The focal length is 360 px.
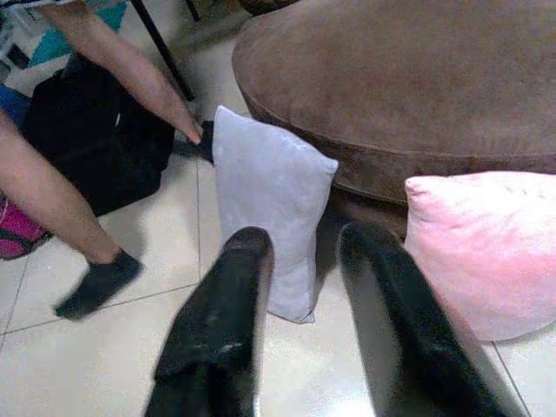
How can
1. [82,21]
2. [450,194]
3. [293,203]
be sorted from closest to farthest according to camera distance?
[450,194], [293,203], [82,21]

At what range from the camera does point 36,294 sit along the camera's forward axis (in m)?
1.01

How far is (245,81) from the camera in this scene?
2.148 feet

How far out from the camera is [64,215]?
75.7 centimetres

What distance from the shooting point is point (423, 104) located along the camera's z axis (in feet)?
1.56

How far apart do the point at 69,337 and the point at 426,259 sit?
0.88 meters

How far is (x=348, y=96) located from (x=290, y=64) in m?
0.13

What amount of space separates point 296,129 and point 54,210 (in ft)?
1.76

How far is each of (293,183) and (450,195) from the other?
220 mm

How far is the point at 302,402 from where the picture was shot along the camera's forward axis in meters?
0.66

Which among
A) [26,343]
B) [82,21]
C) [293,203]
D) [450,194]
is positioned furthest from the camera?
[26,343]

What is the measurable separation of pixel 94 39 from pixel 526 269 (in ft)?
2.97

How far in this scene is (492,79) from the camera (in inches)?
17.94

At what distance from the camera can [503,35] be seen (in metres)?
0.48

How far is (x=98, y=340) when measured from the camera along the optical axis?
86.9 centimetres

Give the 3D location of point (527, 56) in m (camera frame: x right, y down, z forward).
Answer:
(0.323, -0.198, 0.457)

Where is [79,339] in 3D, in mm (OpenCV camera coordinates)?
(-496, 323, 887)

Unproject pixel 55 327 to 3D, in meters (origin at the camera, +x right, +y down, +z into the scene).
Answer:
(-0.582, 0.308, 0.929)

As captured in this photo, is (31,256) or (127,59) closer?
(127,59)

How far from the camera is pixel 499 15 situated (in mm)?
506

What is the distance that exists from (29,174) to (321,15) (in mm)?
632

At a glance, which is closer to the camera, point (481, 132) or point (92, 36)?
point (481, 132)

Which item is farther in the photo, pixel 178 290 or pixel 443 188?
pixel 178 290
